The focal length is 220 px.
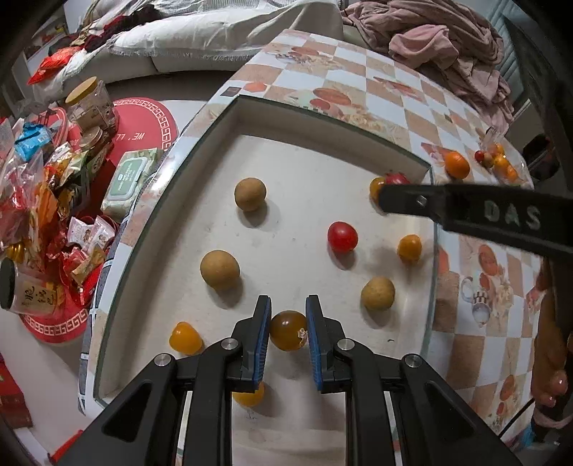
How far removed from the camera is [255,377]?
0.064 metres

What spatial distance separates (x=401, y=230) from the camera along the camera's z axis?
0.187 metres

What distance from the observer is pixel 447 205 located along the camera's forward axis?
6.4 cm

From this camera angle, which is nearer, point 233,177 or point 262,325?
point 262,325

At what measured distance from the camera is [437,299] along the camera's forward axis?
6.82 inches

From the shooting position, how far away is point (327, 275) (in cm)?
16.3

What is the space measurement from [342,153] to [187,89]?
1305 millimetres

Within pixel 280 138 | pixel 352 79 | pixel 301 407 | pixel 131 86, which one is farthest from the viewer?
pixel 131 86

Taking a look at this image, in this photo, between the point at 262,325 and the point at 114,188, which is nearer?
the point at 262,325

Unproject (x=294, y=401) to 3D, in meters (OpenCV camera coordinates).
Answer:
(0.004, 0.111, 0.129)

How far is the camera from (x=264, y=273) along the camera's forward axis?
0.157 meters

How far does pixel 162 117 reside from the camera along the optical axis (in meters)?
0.453

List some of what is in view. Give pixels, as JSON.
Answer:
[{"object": "cork-lidded jar", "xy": [91, 102]}]

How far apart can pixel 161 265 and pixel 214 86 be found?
1301mm

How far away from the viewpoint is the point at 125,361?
118 millimetres

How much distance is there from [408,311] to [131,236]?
245 millimetres

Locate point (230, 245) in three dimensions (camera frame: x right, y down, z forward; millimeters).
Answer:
(-43, 0, 161)

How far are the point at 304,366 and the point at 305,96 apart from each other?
0.295 meters
